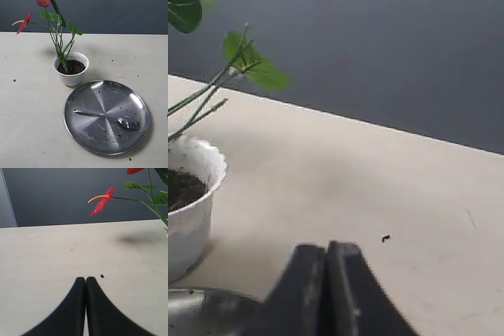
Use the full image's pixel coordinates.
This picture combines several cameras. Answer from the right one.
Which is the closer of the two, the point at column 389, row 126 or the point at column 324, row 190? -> point at column 324, row 190
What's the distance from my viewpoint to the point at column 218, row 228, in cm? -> 50.7
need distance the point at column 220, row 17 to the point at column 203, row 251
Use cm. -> 65.6
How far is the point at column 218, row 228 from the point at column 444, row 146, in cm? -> 28.9
